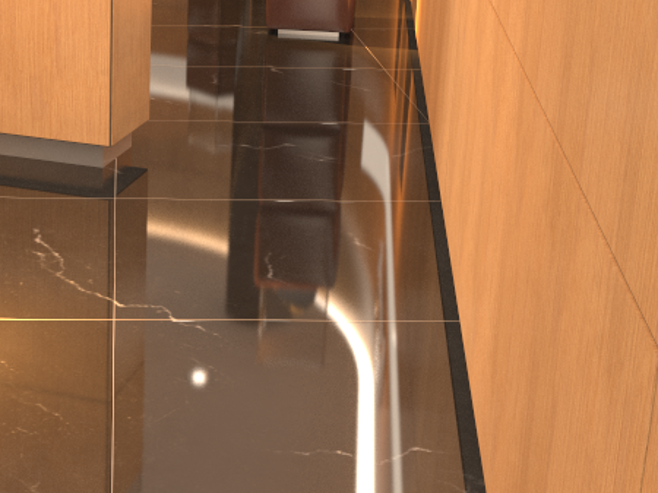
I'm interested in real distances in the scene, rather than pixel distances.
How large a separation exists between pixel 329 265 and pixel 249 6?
4.22m

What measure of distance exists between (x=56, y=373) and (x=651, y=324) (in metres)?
2.11

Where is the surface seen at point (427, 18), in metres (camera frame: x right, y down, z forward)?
(0.44, -1.01, 5.77)

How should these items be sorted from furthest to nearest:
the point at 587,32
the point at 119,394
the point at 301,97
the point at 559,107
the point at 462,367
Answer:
the point at 301,97 → the point at 462,367 → the point at 119,394 → the point at 559,107 → the point at 587,32

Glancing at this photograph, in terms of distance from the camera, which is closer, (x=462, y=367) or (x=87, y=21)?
(x=462, y=367)

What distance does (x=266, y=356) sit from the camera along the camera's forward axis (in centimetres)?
338

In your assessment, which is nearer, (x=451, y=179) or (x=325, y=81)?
(x=451, y=179)

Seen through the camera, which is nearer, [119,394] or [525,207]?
[525,207]

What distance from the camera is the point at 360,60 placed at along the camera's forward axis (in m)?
6.64

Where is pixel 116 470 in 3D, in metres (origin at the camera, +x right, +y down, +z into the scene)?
(-0.46, 0.48, 2.81)

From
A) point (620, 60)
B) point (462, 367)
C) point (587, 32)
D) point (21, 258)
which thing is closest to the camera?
point (620, 60)

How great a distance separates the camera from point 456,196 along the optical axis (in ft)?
12.2

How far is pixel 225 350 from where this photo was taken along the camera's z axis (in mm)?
3391

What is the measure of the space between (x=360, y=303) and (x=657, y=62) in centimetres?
239

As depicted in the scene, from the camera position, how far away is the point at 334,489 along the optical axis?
2.81 meters

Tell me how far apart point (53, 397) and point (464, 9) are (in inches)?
65.9

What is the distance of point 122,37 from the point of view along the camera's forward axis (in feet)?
15.1

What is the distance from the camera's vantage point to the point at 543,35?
2207 millimetres

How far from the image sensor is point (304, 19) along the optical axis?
707cm

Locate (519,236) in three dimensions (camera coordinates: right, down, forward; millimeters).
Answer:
(336, -20, 2363)

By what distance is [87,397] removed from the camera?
10.2 feet

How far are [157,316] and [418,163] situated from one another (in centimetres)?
176

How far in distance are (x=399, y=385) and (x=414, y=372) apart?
3.5 inches
